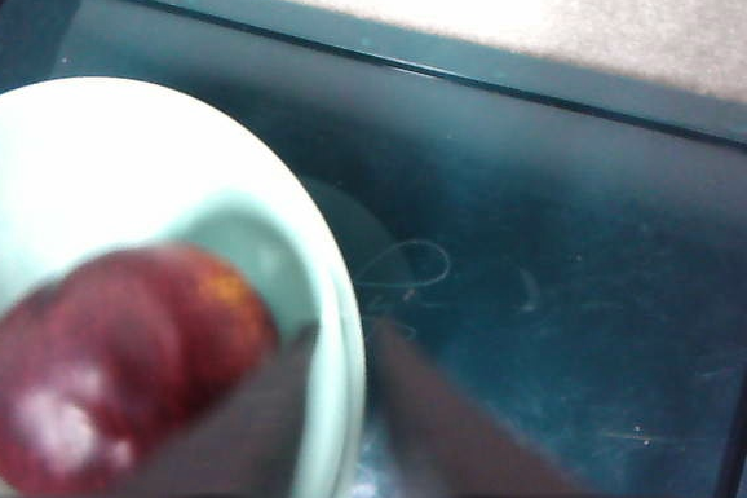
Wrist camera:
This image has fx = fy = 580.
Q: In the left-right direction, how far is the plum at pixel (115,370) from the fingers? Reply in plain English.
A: 0.042 meters to the left to line up with the plum at pixel (115,370).
